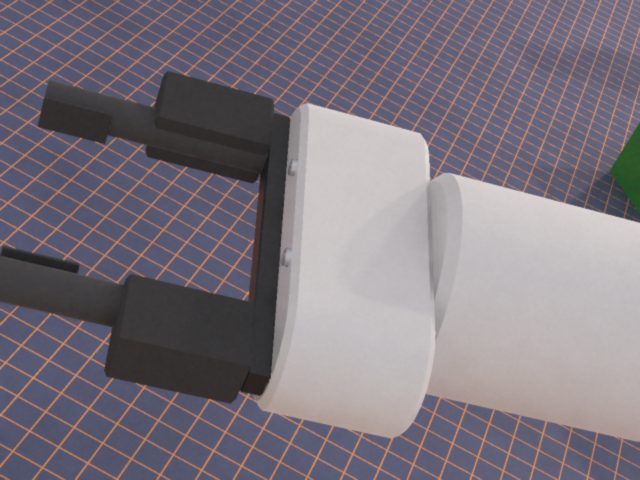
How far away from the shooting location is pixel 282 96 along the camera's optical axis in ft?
2.277

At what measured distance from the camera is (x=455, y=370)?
34.6cm

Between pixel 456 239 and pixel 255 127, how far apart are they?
0.237 feet

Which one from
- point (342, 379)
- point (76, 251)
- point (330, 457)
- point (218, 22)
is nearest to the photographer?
point (342, 379)

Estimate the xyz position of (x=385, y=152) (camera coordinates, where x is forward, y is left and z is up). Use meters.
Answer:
(0.369, -0.019, 0.025)

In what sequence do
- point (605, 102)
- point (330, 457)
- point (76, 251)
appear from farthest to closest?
point (605, 102) > point (76, 251) > point (330, 457)

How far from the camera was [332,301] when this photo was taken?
325 mm

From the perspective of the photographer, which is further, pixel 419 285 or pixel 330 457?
pixel 330 457

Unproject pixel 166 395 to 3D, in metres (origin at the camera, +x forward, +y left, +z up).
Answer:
(0.488, 0.058, -0.058)

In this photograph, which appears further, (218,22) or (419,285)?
(218,22)

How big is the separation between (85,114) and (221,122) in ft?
0.126

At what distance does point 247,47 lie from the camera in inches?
28.40

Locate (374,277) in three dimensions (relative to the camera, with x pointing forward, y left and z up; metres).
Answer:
(0.335, -0.014, -0.010)

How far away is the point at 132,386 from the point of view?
485mm

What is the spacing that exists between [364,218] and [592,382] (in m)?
0.075

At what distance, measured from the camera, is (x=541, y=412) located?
36.0cm

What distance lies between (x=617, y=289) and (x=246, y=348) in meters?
0.102

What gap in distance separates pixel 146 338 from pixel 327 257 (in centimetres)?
5.3

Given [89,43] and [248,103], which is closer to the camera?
[248,103]

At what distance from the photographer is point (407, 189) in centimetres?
36.2

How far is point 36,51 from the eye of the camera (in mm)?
638

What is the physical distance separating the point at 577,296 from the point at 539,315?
0.012 meters

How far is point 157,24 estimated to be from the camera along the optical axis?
0.704 metres
